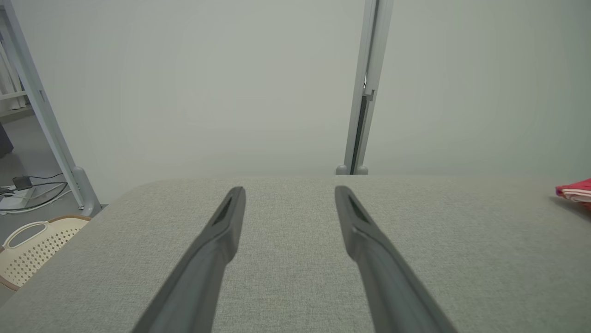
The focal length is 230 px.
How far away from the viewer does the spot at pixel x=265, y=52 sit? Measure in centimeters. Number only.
65.3

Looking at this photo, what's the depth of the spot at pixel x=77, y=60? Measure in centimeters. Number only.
63.1

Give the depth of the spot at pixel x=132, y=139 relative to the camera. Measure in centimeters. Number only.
75.7

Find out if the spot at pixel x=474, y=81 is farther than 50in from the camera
no

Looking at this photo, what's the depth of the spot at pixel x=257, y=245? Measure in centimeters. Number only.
29.9

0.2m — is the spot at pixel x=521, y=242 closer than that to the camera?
no

